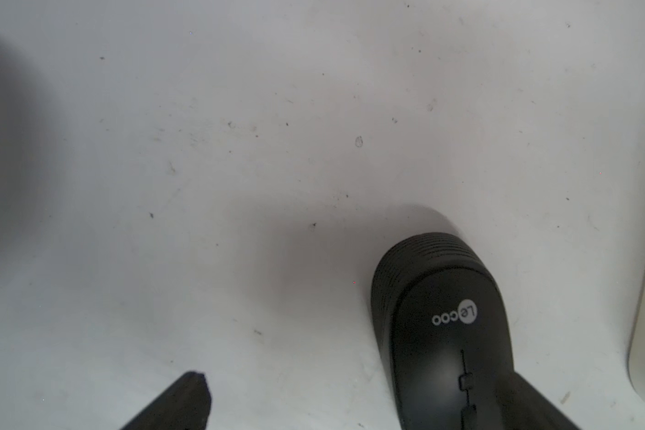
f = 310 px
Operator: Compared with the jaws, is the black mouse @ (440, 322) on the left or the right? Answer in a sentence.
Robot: The side of the gripper that the black mouse @ (440, 322) is on is the right.
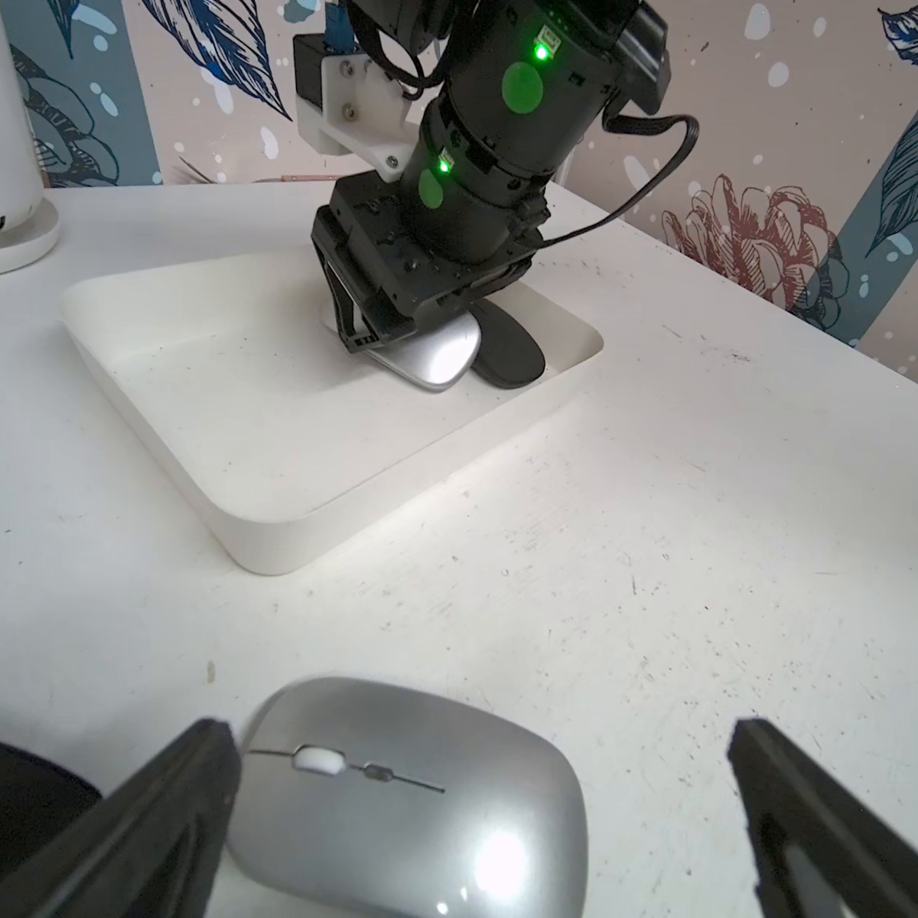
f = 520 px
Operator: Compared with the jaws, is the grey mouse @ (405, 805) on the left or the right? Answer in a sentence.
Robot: The side of the gripper that the grey mouse @ (405, 805) is on is the left.
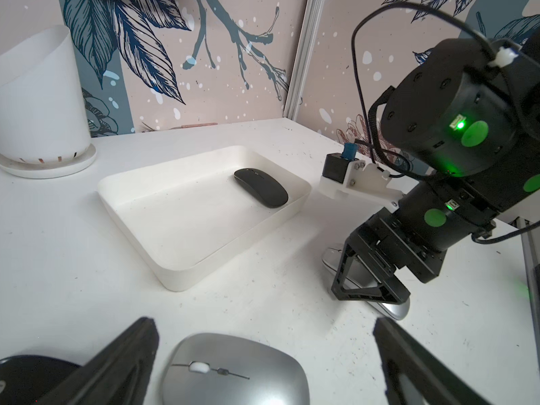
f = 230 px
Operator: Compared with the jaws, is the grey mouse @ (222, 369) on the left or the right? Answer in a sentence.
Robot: The side of the gripper that the grey mouse @ (222, 369) is on is the left.
